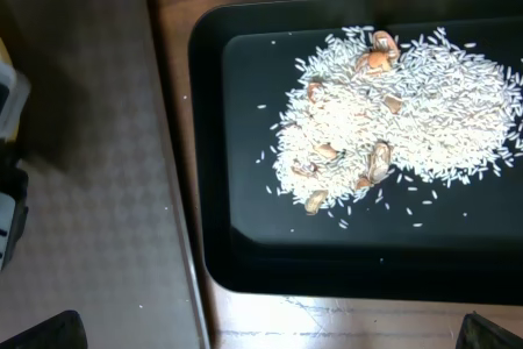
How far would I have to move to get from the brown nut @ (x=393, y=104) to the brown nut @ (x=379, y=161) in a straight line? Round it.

4 centimetres

